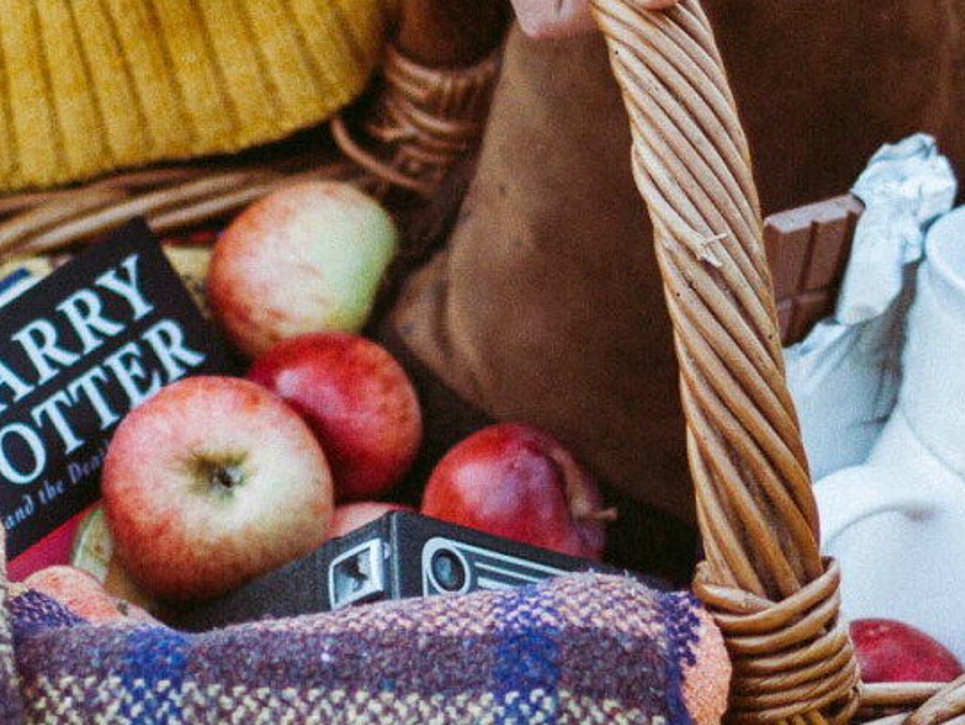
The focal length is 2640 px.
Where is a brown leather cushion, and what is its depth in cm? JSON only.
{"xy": [814, 79], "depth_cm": 87.7}
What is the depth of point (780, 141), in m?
0.885
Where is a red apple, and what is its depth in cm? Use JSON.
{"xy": [214, 487], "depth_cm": 87.0}
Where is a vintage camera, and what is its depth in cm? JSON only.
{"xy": [385, 570], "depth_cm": 76.7}
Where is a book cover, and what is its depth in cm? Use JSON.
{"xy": [40, 383], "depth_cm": 87.6}
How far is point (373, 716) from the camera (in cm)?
65.4
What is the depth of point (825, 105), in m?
0.881
